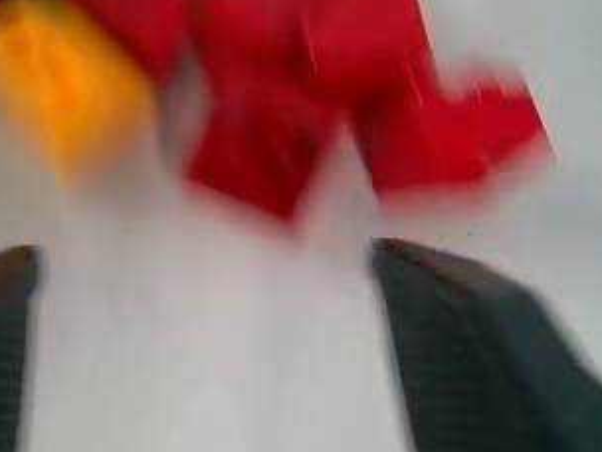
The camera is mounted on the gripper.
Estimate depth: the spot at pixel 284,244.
Roughly 19.4 centimeters from the viewpoint.
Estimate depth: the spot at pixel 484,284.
Roughly 8.5 centimeters from the viewpoint.
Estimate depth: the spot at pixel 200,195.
Roughly 19.1 centimeters from the viewpoint.
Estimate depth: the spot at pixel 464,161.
Roughly 18.1 centimeters from the viewpoint.
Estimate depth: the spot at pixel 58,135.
Roughly 17.1 centimeters from the viewpoint.
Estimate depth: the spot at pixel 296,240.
Roughly 19.5 centimeters from the viewpoint.
